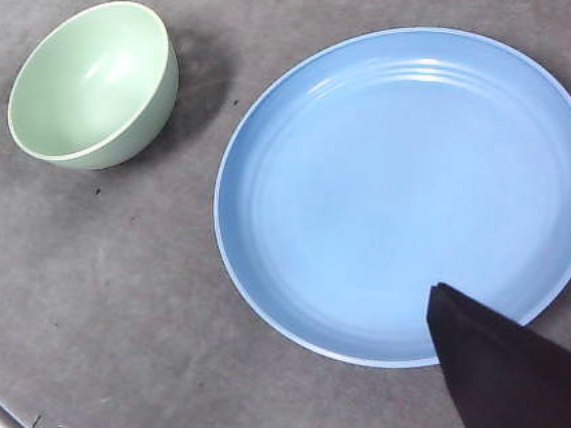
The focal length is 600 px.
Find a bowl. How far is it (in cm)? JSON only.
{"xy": [96, 83], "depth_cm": 49.1}
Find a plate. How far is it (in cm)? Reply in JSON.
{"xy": [408, 192], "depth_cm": 34.0}
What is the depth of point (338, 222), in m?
0.349
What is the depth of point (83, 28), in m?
0.474
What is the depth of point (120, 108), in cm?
46.7
